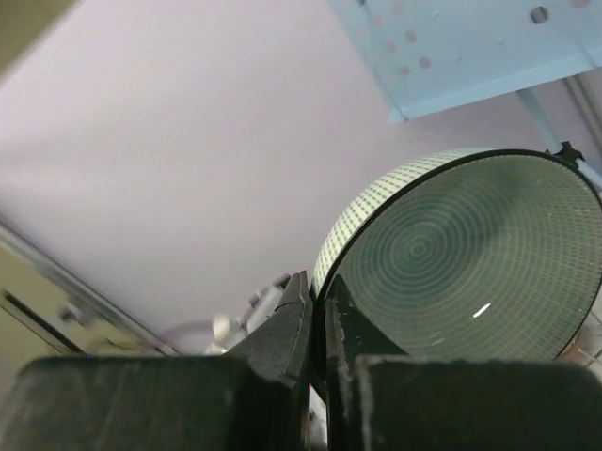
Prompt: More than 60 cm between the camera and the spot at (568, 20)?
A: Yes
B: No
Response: B: No

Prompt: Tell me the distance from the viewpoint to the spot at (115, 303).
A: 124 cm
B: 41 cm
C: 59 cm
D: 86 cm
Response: D: 86 cm

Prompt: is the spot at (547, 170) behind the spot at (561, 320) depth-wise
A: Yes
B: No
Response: B: No

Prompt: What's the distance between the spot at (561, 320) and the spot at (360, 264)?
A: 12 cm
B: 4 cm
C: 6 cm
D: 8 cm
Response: D: 8 cm

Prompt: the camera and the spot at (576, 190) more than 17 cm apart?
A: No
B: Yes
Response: A: No

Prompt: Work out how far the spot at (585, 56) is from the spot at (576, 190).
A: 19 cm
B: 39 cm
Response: B: 39 cm

